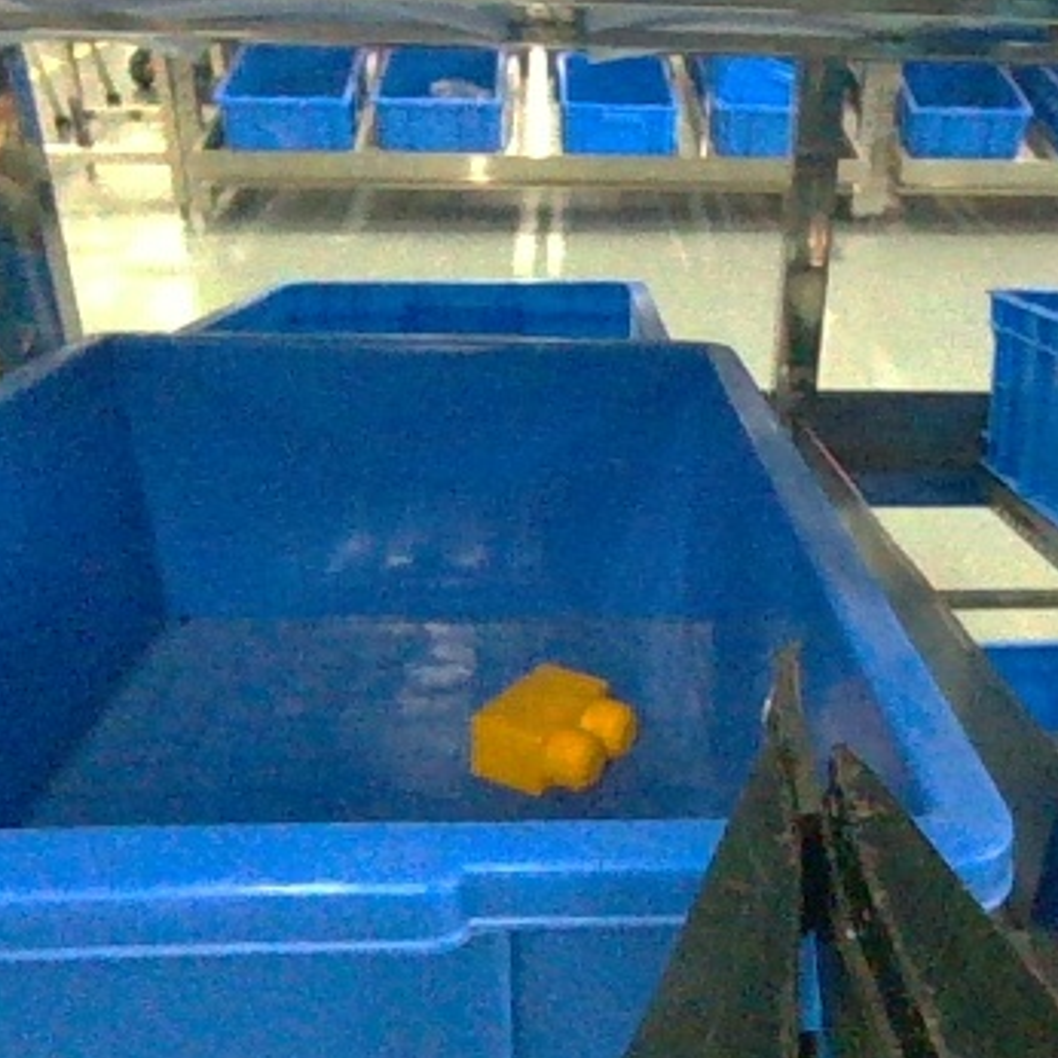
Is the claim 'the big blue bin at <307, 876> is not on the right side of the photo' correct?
yes
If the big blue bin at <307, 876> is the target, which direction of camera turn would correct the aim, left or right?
left
